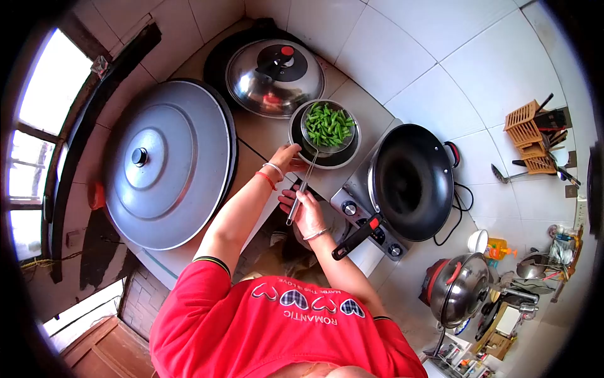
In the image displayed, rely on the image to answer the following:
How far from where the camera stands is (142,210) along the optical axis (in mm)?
413

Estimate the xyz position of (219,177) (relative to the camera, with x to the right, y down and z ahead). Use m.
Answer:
(-0.229, -0.034, 0.466)

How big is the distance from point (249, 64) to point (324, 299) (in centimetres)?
65.3

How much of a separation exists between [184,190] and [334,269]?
434mm

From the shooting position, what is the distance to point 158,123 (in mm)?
412

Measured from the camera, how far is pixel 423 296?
0.645 m

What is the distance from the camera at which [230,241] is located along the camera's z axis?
0.359 m

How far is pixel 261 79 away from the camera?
52.2 cm

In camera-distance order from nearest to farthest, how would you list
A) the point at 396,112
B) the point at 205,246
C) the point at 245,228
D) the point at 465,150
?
the point at 205,246, the point at 245,228, the point at 465,150, the point at 396,112

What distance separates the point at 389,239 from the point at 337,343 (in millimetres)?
435

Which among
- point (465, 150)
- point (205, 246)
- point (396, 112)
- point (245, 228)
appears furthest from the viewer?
point (396, 112)

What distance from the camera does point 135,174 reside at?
38.3 cm

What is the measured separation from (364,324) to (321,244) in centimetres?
22.1

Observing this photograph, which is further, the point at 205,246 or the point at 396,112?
the point at 396,112

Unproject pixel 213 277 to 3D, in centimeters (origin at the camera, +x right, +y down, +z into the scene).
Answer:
(-14.3, 13.4, 24.9)

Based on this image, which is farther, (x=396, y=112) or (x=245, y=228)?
(x=396, y=112)

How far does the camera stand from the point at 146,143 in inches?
15.53

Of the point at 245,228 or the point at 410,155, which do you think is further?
the point at 410,155

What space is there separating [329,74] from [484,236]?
1151 millimetres

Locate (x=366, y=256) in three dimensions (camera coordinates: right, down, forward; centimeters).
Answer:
(24.2, 27.0, 73.8)

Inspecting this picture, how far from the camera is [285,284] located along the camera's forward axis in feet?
1.030

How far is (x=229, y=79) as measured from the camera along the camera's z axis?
508mm

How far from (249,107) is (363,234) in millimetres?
510
